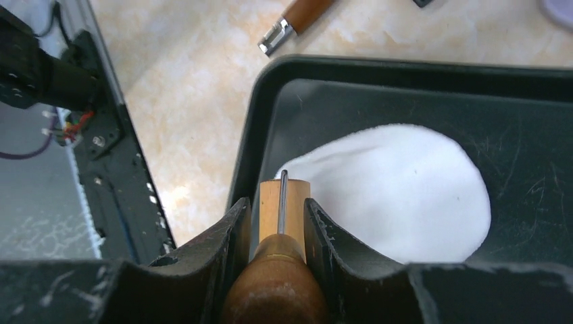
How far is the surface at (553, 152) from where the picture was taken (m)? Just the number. 0.200
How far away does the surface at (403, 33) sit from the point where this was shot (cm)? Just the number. 25.0
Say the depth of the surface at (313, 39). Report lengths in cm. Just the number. 28.4
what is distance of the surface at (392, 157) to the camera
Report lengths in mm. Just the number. 239
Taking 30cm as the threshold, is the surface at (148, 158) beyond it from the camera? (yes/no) Yes
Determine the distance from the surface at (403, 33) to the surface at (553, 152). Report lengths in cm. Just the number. 14.3
